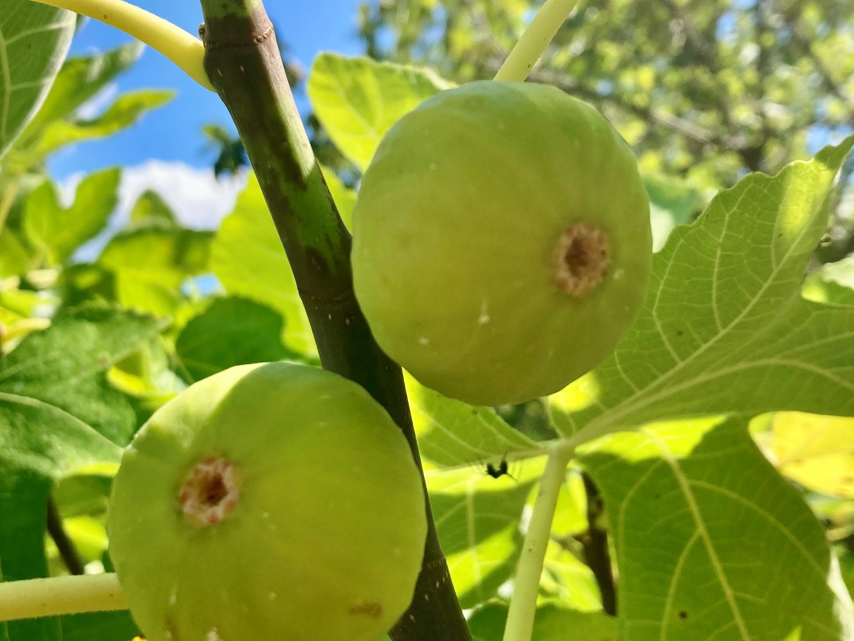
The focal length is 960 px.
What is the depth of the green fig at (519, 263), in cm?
13.1
